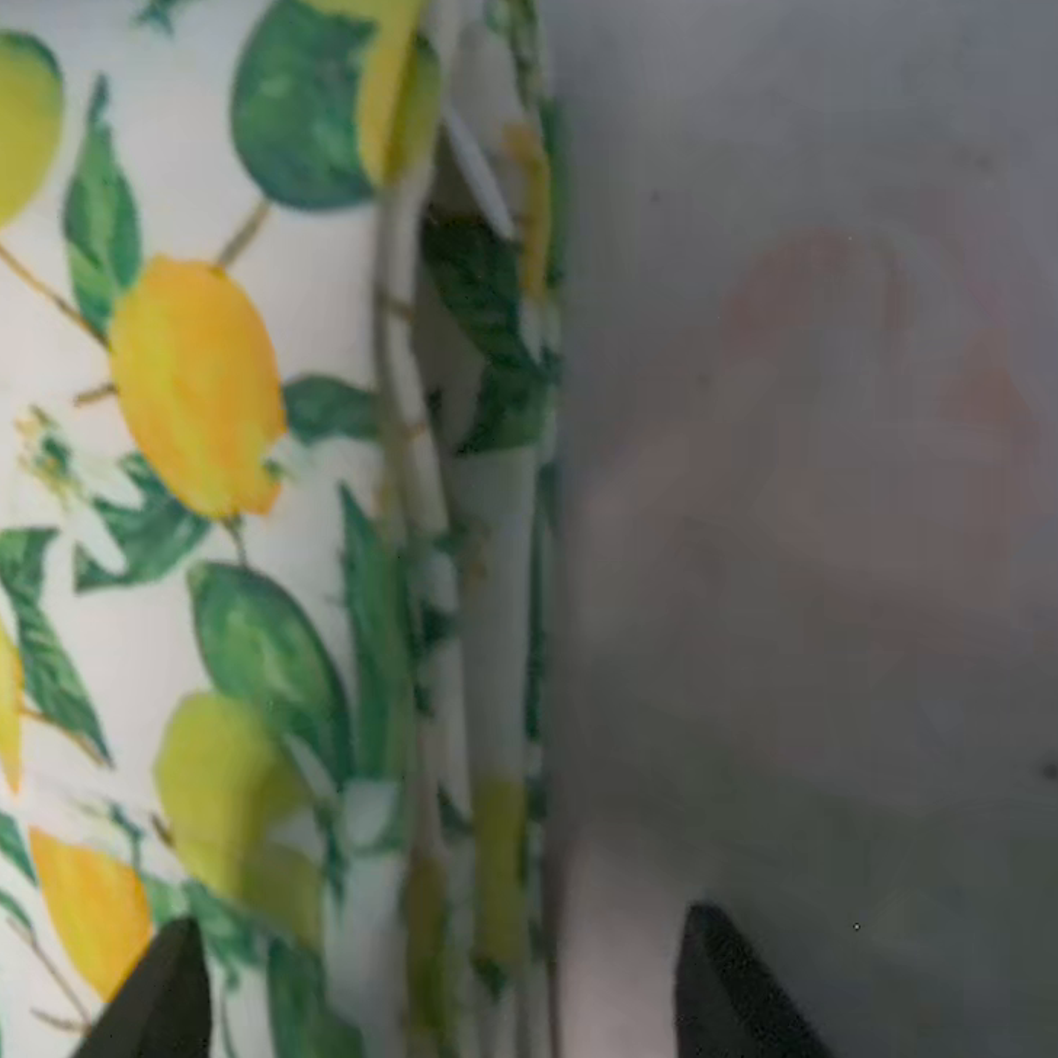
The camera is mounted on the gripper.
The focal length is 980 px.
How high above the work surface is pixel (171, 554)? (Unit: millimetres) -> roughly 26 millimetres
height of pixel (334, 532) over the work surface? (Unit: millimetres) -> roughly 27 millimetres
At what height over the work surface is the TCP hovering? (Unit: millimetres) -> roughly 15 millimetres
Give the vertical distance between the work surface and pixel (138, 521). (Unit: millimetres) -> roughly 26 millimetres
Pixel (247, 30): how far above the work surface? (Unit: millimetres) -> roughly 31 millimetres
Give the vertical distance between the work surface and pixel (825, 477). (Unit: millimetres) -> roughly 0 millimetres
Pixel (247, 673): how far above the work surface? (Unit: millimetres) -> roughly 25 millimetres
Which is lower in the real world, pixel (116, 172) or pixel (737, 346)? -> pixel (737, 346)
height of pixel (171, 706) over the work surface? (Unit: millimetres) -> roughly 24 millimetres
